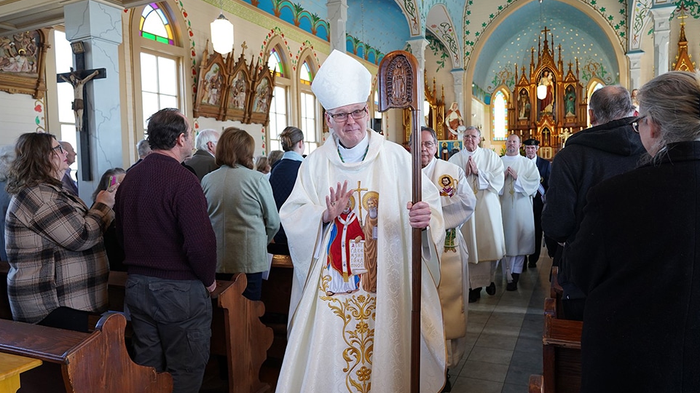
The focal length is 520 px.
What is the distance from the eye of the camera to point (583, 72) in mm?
18399

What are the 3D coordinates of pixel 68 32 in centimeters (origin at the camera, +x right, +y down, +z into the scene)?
(-293, -171, 542)

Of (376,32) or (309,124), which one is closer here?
(309,124)

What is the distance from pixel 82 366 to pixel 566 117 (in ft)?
60.5

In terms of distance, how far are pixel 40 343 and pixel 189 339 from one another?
668mm

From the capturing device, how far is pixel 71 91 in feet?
23.2

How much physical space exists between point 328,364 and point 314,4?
11.0m

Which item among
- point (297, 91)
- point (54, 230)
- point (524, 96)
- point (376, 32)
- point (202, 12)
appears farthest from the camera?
point (524, 96)

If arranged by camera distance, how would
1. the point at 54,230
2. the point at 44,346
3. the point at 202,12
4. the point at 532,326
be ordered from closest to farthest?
the point at 44,346 < the point at 54,230 < the point at 532,326 < the point at 202,12

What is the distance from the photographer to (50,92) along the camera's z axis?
6783 millimetres

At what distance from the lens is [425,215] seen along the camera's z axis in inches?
82.9

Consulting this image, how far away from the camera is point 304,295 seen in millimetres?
2437

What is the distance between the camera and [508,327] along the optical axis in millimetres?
4642

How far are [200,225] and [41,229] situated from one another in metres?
0.74

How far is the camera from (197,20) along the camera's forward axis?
349 inches

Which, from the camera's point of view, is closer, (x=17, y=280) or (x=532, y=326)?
(x=17, y=280)

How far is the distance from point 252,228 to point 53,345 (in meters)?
1.71

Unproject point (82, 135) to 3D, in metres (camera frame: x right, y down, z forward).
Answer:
(-2.83, -0.64, 5.51)

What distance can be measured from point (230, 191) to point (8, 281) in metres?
1.37

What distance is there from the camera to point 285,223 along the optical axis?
2539 millimetres

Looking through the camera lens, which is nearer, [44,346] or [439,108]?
[44,346]

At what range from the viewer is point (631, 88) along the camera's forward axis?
13.1 meters

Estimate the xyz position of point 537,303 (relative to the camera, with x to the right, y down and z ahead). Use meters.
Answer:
(1.90, 1.09, 5.34)
